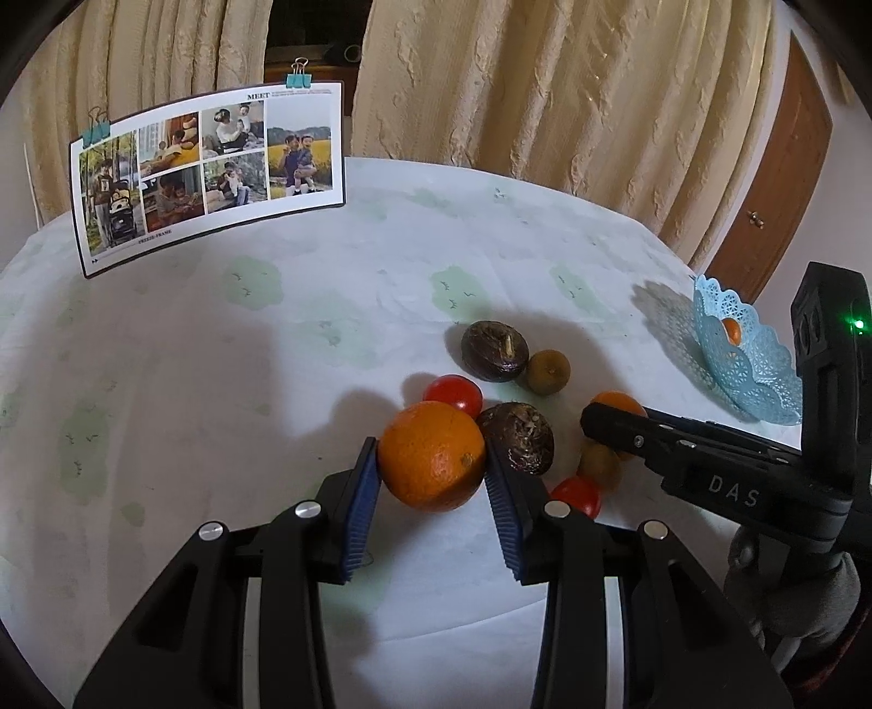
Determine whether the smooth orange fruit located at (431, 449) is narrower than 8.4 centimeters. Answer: yes
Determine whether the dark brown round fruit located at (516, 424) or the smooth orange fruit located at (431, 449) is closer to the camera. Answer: The smooth orange fruit is closer to the camera.
